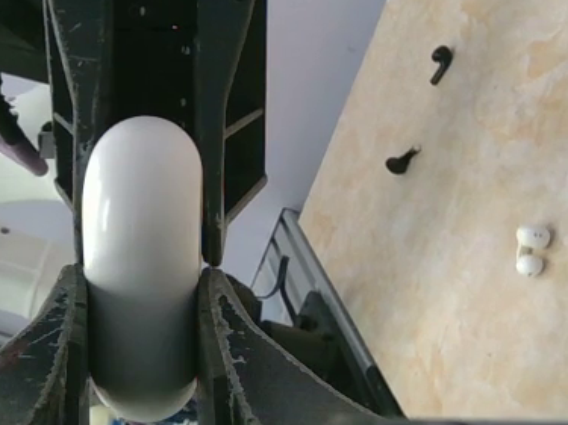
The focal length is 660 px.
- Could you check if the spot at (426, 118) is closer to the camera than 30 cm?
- Nope.
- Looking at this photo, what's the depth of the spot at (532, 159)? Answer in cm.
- Around 41.3 cm.
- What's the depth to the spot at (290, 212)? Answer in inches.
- It's roughly 33.1 in from the lens.
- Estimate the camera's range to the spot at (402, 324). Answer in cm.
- 49.9 cm.
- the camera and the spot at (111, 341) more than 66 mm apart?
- Yep.
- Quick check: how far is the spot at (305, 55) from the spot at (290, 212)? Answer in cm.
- Roughly 19.5 cm in a straight line.
